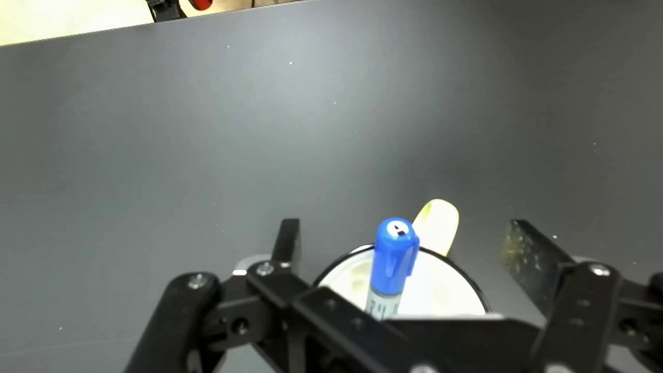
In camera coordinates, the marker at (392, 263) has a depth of 6.6 in.
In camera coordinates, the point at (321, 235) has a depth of 11.0 in.
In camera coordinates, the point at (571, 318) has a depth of 3.4 in.
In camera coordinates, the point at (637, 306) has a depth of 4.3 in.
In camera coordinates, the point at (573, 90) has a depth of 11.3 in.
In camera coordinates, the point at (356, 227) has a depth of 11.0 in.
